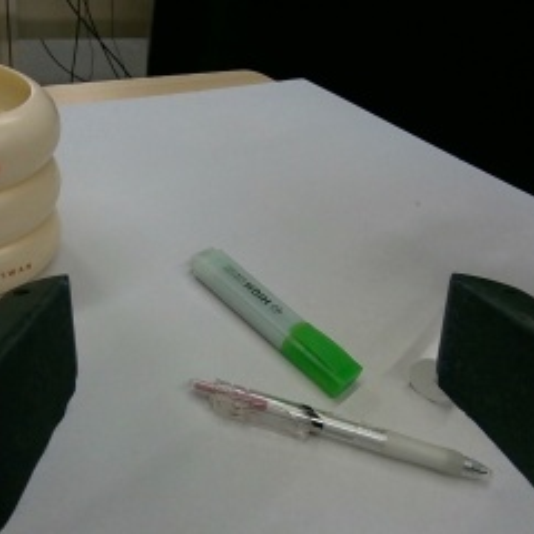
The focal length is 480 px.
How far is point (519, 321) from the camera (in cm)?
7.8
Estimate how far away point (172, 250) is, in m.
0.33
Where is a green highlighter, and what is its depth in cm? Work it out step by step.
Location: (308, 348)
Edge pixels: (201, 252), (350, 385)
Apparent span = √((350 - 201)² + (385 - 252)²) = 200 px
Physical span ≈ 11.9 cm
Depth = focal length × physical span / apparent span = 480 × 11.9 / 200 = 28.6 cm
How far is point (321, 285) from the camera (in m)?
0.33
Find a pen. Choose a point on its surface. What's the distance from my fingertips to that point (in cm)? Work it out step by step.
Where the fingertips would meet: pixel (261, 299), depth ≈ 11.4 cm
Pen: pixel (245, 406), depth ≈ 23.8 cm
Ahead = object depth - fingertip depth = 23.8 - 11.4 = 12.4 cm
Right of the fingertips ≈ 0.3 cm
Down from the fingertips ≈ 6.1 cm
Straight-line distance = √(ahead² + right² + down²) = √(12.4² + 0.3² + 6.1²) = 13.8 cm
